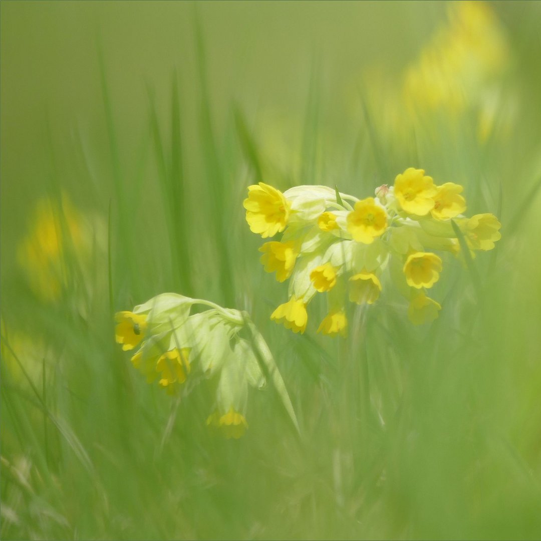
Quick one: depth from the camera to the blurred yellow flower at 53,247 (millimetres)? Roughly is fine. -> Approximately 297mm.
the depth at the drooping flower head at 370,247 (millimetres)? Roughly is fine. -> Approximately 257mm.
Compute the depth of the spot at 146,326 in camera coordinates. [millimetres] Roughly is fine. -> Approximately 239mm.
